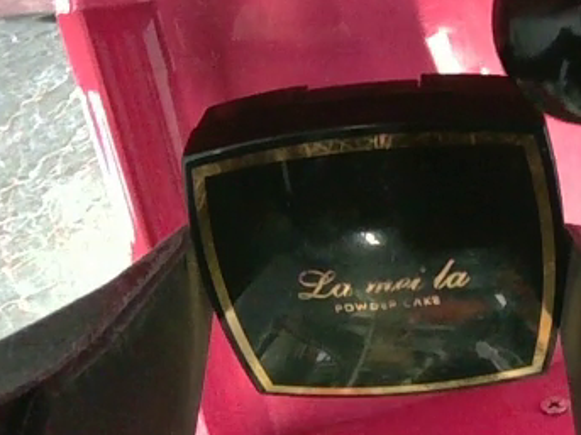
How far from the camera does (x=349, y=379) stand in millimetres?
143

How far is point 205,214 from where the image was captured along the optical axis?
131 mm

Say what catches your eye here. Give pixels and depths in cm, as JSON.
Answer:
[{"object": "drawer", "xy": [132, 70], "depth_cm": 15.7}, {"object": "black square compact", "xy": [375, 256], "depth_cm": 13.0}]

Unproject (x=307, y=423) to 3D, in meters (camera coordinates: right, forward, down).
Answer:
(0.005, 0.202, 0.055)

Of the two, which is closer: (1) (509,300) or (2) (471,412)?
(1) (509,300)

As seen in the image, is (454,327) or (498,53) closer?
(498,53)

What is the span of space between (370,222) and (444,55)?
68mm

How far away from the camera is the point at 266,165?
0.12 m

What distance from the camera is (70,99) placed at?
190 mm

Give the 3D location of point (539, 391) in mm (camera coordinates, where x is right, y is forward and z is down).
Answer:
(66, 192, 46)

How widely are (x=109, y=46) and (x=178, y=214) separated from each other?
0.04 metres

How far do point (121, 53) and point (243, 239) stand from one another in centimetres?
5.1

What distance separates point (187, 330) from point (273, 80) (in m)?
0.08

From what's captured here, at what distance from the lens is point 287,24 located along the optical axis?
175 mm

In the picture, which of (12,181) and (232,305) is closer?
(232,305)

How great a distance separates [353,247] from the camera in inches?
5.10

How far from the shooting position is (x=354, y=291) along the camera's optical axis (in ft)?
0.44

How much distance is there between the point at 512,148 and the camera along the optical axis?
0.12m
